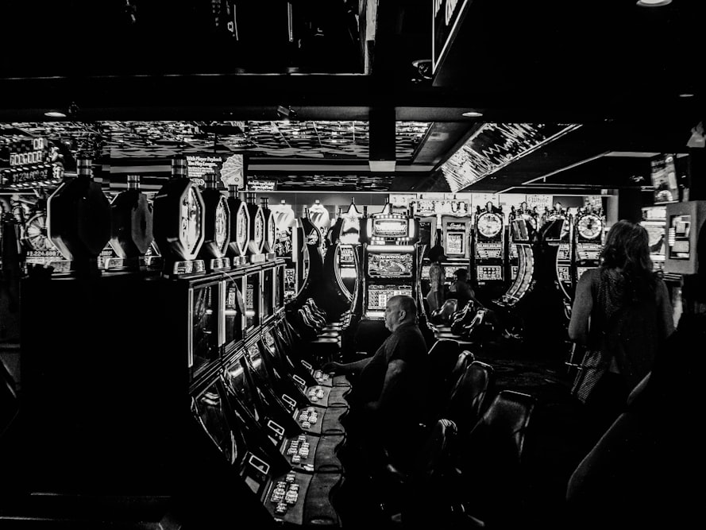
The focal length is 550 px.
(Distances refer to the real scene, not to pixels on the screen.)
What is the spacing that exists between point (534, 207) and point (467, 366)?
11.1 metres

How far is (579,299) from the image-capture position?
11.3 ft

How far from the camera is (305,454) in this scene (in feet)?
10.5

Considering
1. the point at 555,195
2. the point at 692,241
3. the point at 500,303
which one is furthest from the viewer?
the point at 555,195

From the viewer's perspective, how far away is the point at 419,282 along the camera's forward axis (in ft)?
22.3

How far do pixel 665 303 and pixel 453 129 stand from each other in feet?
15.8

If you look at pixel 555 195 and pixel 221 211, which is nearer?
pixel 221 211

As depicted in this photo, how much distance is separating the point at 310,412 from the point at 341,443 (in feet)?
2.33

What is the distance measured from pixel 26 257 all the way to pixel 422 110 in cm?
674

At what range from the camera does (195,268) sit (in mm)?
2595

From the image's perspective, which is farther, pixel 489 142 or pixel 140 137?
pixel 140 137

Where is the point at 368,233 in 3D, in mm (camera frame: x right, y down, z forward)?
(187, -394, 6828)

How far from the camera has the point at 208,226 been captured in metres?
2.95

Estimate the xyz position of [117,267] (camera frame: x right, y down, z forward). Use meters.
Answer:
(-1.14, 0.01, 2.68)

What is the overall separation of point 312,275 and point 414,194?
5.92m

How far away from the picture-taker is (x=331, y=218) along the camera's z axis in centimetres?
1401

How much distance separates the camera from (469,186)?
1071 cm

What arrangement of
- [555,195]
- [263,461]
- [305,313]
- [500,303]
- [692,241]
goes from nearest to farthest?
[263,461] → [692,241] → [305,313] → [500,303] → [555,195]

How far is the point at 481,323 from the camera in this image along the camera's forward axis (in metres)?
7.74

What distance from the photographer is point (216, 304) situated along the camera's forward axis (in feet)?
9.39

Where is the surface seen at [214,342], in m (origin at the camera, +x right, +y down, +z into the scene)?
(-0.71, 0.40, 2.82)

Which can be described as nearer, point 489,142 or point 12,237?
point 489,142

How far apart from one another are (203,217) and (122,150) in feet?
27.5
